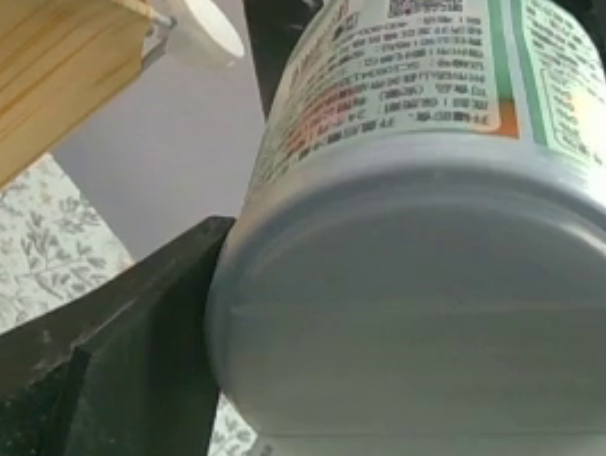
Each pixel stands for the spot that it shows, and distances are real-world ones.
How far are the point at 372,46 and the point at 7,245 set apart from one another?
2.105 feet

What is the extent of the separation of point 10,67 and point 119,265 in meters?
0.561

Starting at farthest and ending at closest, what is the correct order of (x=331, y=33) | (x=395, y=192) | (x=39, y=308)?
(x=39, y=308)
(x=331, y=33)
(x=395, y=192)

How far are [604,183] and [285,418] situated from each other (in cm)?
5.6

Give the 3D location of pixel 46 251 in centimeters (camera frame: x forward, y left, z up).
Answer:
(77.3, 20.5, -1.7)

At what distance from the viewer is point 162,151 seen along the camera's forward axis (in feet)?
3.008

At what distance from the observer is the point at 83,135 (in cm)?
92.5

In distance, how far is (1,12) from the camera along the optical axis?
27.0 centimetres

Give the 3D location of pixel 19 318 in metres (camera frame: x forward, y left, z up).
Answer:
(0.695, 0.202, -0.063)

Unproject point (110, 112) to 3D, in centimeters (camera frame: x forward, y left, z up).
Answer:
(91.6, 18.8, 11.6)

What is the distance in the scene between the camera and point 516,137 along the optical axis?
0.376 ft

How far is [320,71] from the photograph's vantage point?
0.145 meters

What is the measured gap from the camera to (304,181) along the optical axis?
0.117 meters

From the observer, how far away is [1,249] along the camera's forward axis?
2.374 ft

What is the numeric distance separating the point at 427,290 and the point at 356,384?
1.9cm

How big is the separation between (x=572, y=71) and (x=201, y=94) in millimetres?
780

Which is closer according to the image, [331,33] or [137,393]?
[137,393]

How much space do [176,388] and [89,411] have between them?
27mm

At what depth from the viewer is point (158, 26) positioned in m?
0.322

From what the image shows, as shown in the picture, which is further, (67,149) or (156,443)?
(67,149)

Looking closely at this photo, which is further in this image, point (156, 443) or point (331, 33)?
point (331, 33)

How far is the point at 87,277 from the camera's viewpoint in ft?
2.610

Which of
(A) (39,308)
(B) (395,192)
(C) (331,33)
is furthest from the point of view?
(A) (39,308)
